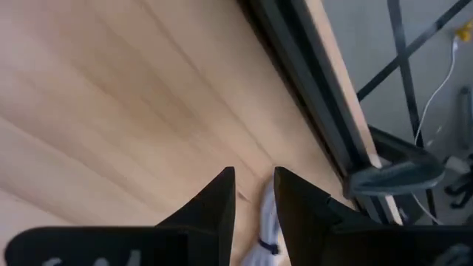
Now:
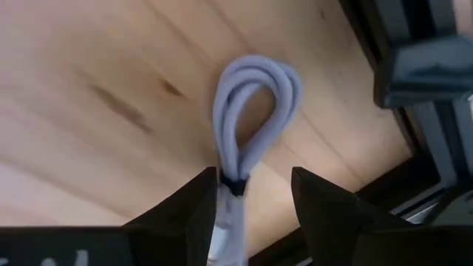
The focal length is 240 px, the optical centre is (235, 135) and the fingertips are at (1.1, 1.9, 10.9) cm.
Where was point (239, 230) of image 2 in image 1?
out of view
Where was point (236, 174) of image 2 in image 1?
[274, 241]
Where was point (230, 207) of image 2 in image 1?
[269, 264]
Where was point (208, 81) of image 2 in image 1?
[258, 188]
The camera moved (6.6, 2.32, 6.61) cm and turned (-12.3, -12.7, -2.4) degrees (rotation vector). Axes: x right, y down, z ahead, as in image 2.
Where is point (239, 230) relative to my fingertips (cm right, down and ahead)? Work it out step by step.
Same point in image 1: out of view, so can't triangulate
Estimated depth ≈ 12.6 cm
Right of the camera = (x - centre x) · depth / focal length = (239 - 235) · 12.6 / 240 = 0.2 cm
Down from the camera = (y - centre y) · depth / focal length = (230 - 135) · 12.6 / 240 = 5.0 cm
Offset = (right, down, depth) - fingertips = (0.2, 5.0, 12.6) - (1.1, 1.9, 10.9) = (-0.9, 3.1, 1.7) cm
If I closed now, would that point be between the fingertips? no
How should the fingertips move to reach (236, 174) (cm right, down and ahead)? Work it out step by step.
Same point in image 1: (274, 241)
Lens distortion: small
With the camera's turn undone = (274, 241) rotated by (12.3, 12.7, 2.4) degrees = (323, 191)
Parallax in x = 323 - 236 = 87 px
Pixels from centre = 323 - 235 = 88 px
Depth = (focal length · move right - pixels from centre · move ahead) / parallax = (240 · 6.6 - 88 · 6.61) / 87 = (1584 - 581.68) / 87 = 1002.32 / 87 = 11.5 cm
Right of the camera = (x - centre x) · depth / focal length = (236 - 235) · 11.5 / 240 = 0.0 cm
Down from the camera = (y - centre y) · depth / focal length = (174 - 135) · 11.5 / 240 = 1.9 cm
Offset = (right, down, depth) - fingertips = (0.0, 1.9, 11.5) - (1.1, 1.9, 10.9) = (-1.1, 0.0, 0.6) cm
If I closed now, would that point be between the fingertips? maybe
